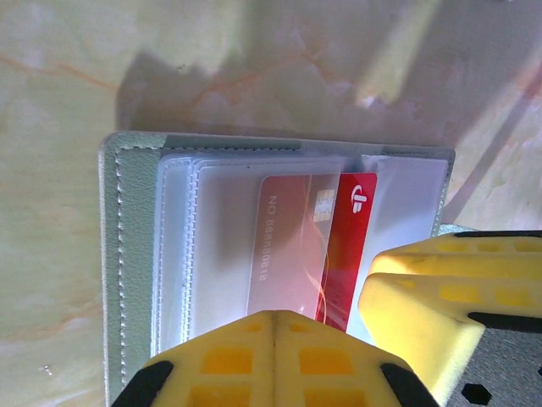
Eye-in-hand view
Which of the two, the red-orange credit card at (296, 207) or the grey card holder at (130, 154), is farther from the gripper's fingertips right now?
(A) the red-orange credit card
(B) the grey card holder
(B) the grey card holder
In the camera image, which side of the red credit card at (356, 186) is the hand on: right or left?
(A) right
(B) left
(B) left
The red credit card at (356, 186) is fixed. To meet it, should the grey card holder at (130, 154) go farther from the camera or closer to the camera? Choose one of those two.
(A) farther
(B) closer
(A) farther
